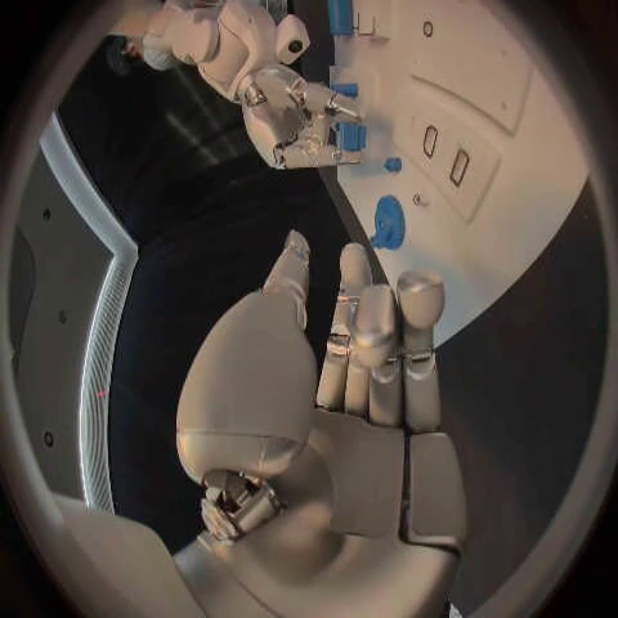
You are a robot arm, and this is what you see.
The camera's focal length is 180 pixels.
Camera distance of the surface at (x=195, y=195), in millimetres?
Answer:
1031 mm
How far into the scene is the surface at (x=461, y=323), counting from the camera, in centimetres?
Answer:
14 cm
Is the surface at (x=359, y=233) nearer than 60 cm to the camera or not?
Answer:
yes
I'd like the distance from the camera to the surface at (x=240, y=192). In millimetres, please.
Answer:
1066 mm
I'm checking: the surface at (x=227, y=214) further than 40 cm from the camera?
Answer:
yes
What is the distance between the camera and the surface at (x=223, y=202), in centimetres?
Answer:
106 cm
